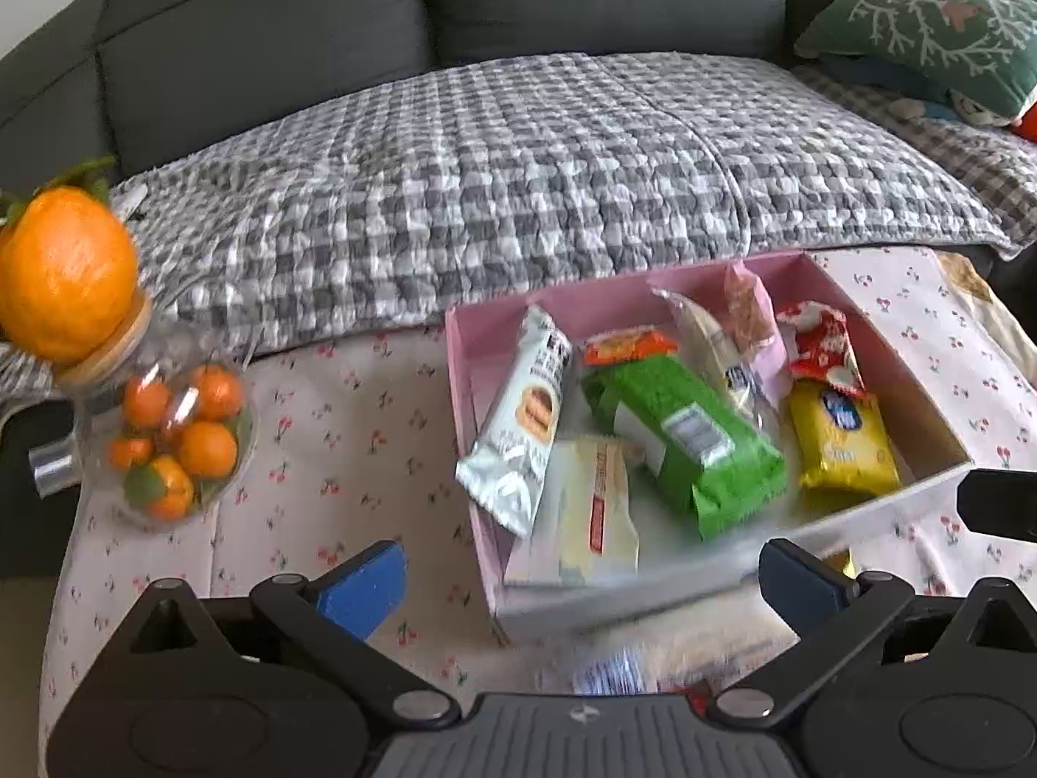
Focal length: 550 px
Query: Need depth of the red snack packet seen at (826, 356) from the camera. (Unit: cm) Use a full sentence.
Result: The depth of the red snack packet seen at (826, 356) is 28.9 centimeters.
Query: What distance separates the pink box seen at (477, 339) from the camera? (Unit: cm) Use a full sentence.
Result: The pink box seen at (477, 339) lies at roughly 34.2 centimeters from the camera.
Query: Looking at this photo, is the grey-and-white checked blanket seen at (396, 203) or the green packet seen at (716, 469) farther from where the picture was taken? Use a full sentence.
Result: Between the grey-and-white checked blanket seen at (396, 203) and the green packet seen at (716, 469), the more distant from the lens is the grey-and-white checked blanket.
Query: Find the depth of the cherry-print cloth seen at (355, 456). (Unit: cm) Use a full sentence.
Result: Seen from the camera, the cherry-print cloth seen at (355, 456) lies at a depth of 31.3 centimeters.
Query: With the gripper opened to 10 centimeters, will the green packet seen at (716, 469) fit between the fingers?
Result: yep
